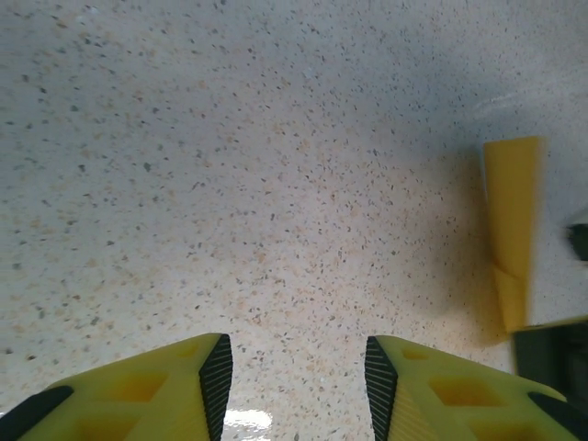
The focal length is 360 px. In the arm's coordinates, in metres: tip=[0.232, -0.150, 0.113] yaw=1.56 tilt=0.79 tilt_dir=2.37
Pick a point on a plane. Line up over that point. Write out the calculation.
Plane: pixel (514, 220)
Spot straight below the gripper: (181, 300)
Error right in the image ~ 0.253 m
Error up in the image ~ 0.048 m
Image right, in the arm's axes = (cos(yaw), sin(yaw)) = (cos(1.56), sin(1.56)) = (0.011, 1.000)
Image up, in the arm's axes = (-sin(yaw), cos(yaw)) = (-1.000, 0.011)
Move = error right * image right + error up * image up = 0.253 * (0.011, 1.000) + 0.048 * (-1.000, 0.011) = (-0.045, 0.254) m
Target = tip + move = (0.232, -0.150) + (-0.045, 0.254) = (0.187, 0.104) m
Length of the move = sqrt((-0.045)**2 + 0.254**2) = 0.258 m
Lined up before the move (within 0.02 m)? 0.258 >= 0.02, so no
